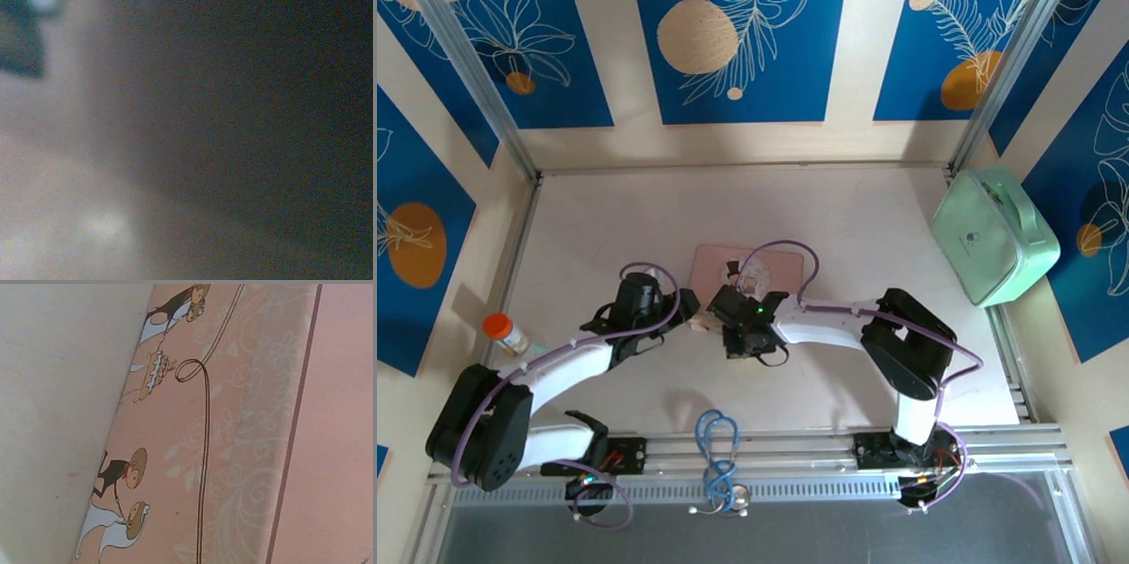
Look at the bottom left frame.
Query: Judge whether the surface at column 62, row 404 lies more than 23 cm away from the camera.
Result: no
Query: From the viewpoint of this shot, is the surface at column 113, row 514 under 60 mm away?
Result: no
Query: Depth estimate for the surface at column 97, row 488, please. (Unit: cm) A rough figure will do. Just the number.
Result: 14
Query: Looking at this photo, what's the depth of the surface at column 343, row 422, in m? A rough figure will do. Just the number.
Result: 0.10
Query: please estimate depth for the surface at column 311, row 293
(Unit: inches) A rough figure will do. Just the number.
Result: 4
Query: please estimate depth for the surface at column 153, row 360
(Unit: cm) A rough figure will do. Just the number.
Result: 15
